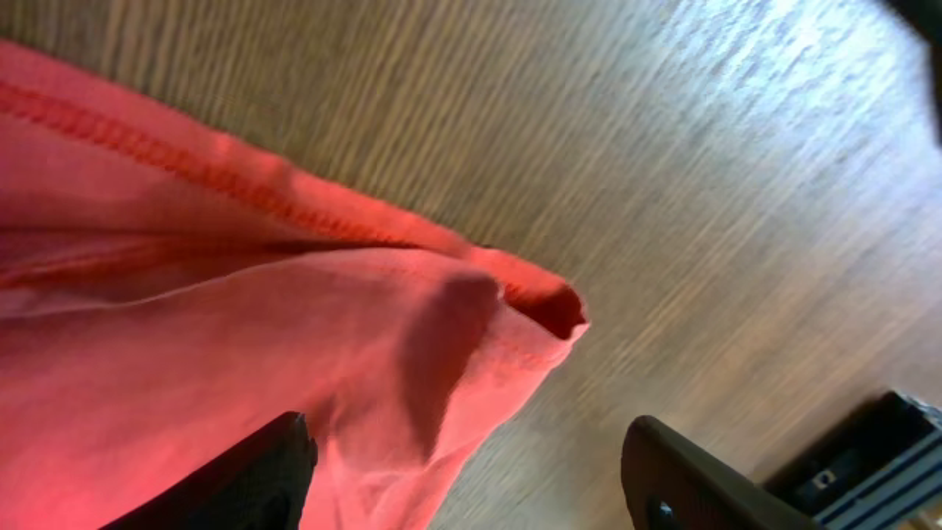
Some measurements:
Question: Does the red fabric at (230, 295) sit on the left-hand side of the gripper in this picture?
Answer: yes

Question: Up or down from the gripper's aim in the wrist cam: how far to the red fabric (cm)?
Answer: Target offset 0.9 cm up.

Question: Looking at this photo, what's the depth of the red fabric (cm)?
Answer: Looks like 12.9 cm.

